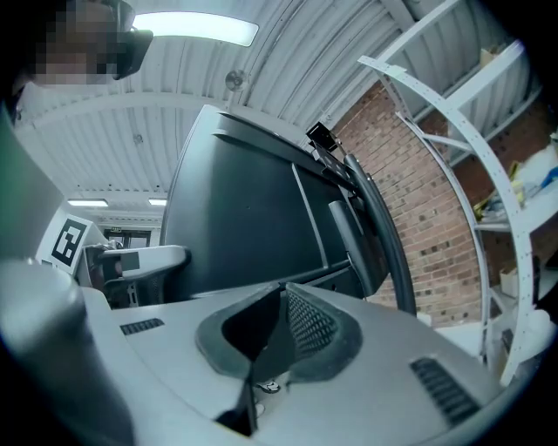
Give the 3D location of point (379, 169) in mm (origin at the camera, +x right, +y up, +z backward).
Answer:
(853, 435, -927)

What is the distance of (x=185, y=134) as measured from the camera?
4.485ft

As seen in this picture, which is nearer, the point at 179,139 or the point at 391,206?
the point at 391,206

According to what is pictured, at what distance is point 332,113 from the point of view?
116.3 cm

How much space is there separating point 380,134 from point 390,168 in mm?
339

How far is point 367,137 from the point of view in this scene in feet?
3.233

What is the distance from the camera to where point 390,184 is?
33.92 inches

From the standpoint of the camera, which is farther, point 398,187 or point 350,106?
point 350,106

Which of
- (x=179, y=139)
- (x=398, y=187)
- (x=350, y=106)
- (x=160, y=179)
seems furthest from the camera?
(x=160, y=179)

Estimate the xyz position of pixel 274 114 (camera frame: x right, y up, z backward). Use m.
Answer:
(-0.075, 1.368, -1.431)

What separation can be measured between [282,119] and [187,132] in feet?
4.255

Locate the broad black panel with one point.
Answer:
[254, 209]

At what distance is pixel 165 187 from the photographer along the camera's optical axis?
2147mm

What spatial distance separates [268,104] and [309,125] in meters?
0.655

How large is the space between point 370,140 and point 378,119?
22.7 cm

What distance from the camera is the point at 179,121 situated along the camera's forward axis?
3.845 ft

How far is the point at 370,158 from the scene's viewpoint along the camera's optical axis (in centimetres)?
99.3

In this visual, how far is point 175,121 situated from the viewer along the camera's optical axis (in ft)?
3.767
